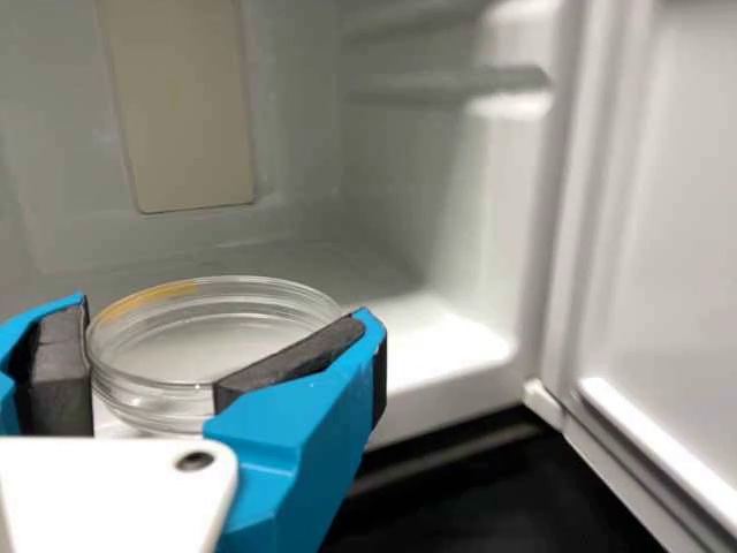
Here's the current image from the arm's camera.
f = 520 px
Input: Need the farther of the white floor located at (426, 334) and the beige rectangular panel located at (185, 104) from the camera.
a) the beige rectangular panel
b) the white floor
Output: a
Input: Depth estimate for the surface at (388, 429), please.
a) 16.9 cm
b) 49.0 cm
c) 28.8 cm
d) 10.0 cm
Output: c
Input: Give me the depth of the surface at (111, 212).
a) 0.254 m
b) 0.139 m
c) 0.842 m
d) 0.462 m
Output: d
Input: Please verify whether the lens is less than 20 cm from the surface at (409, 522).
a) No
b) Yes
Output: a
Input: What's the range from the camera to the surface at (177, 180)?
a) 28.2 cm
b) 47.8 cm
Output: b
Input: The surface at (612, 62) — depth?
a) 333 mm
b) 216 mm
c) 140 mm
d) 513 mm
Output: b
